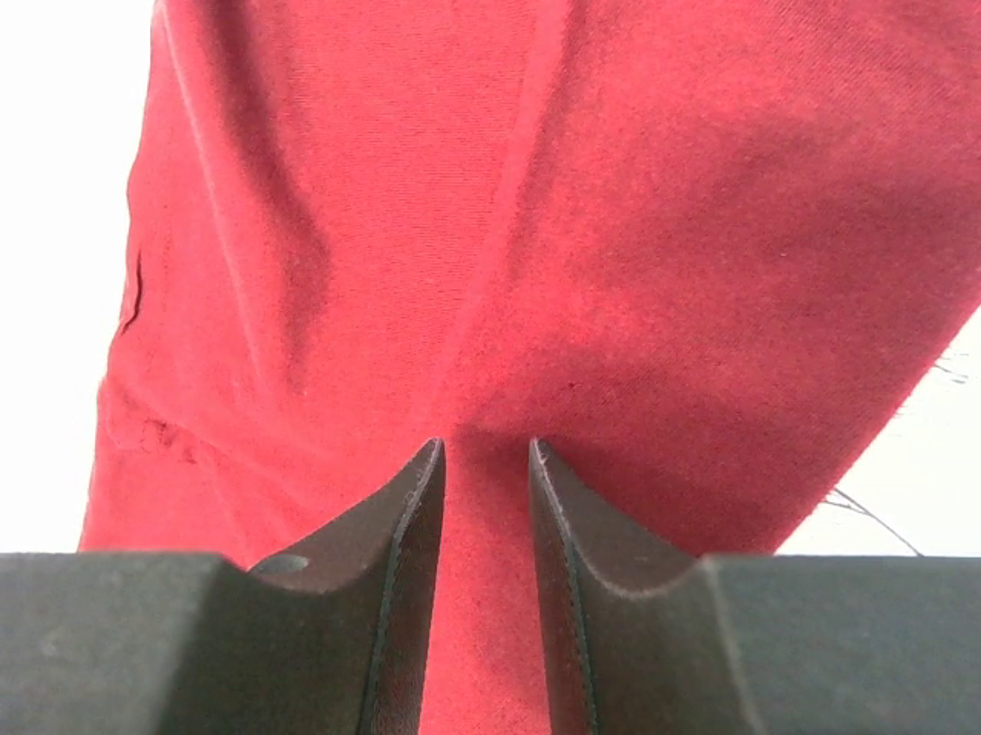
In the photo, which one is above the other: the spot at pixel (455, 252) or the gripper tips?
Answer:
the spot at pixel (455, 252)
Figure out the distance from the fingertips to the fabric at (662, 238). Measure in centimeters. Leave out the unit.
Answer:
6.6
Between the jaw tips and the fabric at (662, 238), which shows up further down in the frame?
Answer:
the jaw tips
